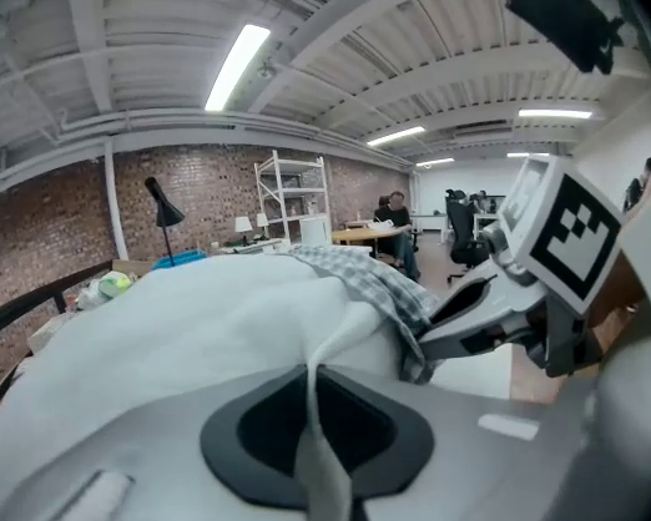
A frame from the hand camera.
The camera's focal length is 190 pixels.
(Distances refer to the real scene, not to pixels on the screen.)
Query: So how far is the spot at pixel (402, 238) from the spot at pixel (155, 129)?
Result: ~3.74 meters.
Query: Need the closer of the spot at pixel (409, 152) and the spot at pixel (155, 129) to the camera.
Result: The spot at pixel (155, 129).
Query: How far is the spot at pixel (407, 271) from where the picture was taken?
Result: ~2.55 meters.
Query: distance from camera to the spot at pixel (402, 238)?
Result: ~2.47 meters.
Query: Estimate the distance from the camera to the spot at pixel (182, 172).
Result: ~2.12 meters.
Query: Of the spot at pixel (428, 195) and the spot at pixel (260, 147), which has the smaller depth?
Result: The spot at pixel (260, 147).
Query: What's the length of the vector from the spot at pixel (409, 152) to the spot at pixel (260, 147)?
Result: ~4.49 meters.
